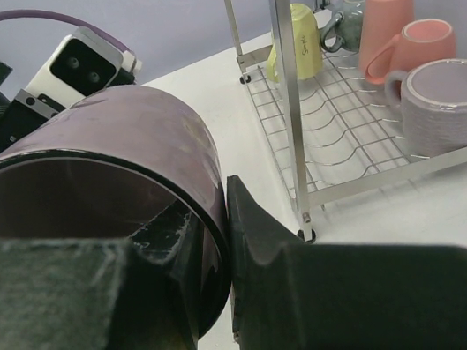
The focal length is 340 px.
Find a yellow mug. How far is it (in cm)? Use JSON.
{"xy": [305, 27], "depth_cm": 55.2}
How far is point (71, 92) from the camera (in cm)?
26.9
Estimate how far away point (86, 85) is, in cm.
27.2
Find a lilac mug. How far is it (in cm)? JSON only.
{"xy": [448, 99], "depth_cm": 37.5}
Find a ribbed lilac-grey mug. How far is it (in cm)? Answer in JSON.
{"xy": [128, 151], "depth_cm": 9.1}
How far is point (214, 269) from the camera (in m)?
0.107
